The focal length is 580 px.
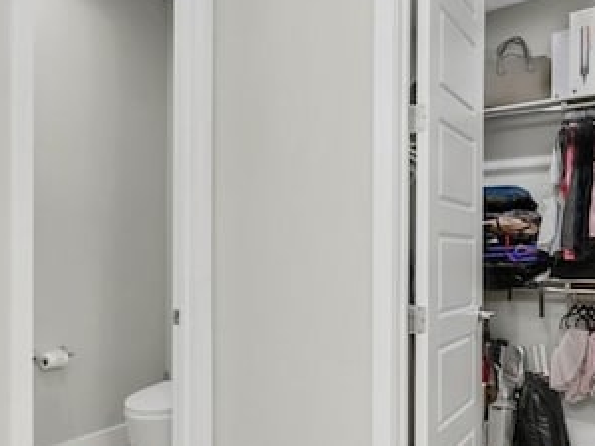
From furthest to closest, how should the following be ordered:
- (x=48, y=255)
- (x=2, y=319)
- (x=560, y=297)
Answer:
(x=560, y=297) → (x=48, y=255) → (x=2, y=319)

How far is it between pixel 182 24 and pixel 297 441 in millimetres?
1442

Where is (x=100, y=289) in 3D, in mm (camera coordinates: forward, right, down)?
(2812, -1001, 339)

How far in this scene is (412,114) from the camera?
5.92 feet

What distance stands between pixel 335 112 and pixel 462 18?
639 millimetres

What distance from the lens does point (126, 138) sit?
301 cm

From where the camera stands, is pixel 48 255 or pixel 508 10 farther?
pixel 508 10

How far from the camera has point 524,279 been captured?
3.50 meters

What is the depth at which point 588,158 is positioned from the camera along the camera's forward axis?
3.39m

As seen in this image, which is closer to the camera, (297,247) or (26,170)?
(26,170)

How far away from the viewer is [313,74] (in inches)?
74.1

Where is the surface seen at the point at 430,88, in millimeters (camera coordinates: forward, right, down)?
(1814, 353, -375)

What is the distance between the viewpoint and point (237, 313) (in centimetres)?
197

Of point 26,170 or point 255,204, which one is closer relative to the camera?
point 26,170

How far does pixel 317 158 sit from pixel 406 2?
0.48 meters

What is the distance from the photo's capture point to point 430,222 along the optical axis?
5.89 feet

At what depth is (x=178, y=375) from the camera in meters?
1.96

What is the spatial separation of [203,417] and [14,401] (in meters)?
0.81

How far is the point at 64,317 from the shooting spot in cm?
260

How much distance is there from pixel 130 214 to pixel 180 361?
1.29 metres

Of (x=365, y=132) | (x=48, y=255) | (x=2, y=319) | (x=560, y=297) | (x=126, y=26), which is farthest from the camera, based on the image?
(x=560, y=297)

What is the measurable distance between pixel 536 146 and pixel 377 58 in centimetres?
225

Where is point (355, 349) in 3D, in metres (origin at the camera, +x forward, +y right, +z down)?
(1.76, 0.15, 0.37)
